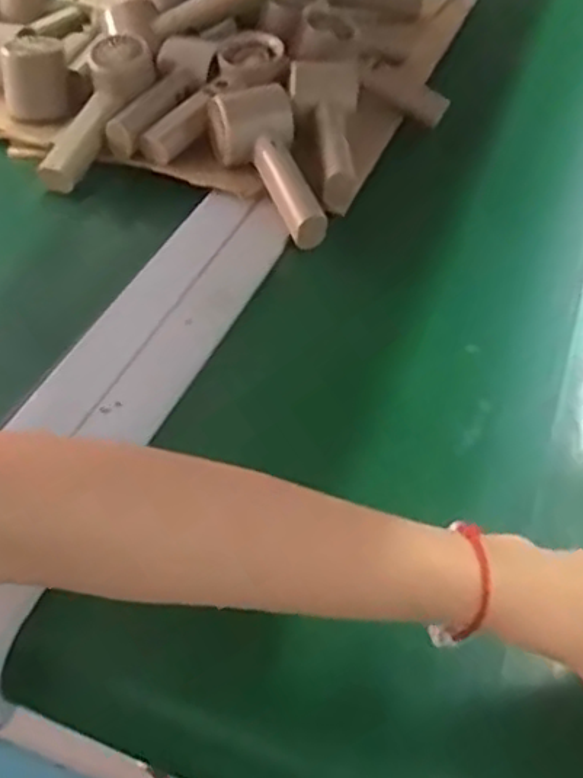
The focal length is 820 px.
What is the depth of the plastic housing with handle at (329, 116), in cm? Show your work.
Edge pixels: (332, 61), (328, 211)
True size ~ 12.6 cm
Size in the image = sqrt((332 - 328)**2 + (211 - 61)**2) = 150 px
Depth = focal length * true size / size in the image = 820 * 12.6 / 150 = 68.9 cm
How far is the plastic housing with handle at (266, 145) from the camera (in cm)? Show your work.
Edge pixels: (247, 87), (298, 248)
True size ~ 13.6 cm
Size in the image = sqrt((298 - 247)**2 + (248 - 87)**2) = 169 px
Depth = focal length * true size / size in the image = 820 * 13.6 / 169 = 66.0 cm
